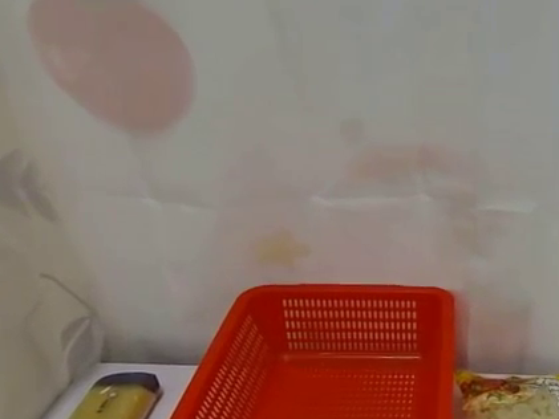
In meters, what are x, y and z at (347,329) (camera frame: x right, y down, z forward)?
(0.085, 0.176, 0.835)

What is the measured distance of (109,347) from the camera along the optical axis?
0.972 metres

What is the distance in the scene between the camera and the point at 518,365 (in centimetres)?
79.7

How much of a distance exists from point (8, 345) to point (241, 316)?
0.233 metres

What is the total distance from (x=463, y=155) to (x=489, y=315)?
24.7 centimetres

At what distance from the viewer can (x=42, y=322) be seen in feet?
2.682

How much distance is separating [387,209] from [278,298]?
20.3 cm

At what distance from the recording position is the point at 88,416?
2.593 feet

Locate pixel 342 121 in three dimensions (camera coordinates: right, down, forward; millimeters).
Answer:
(67, -104, 700)

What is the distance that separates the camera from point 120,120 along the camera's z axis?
0.789 metres

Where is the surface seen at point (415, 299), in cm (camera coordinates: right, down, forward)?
(16.7, 12.6, 79.0)

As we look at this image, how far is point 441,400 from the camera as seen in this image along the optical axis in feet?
1.971

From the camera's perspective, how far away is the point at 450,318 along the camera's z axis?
0.728 m

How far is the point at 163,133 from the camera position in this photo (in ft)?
2.556

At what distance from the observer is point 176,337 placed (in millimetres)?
922
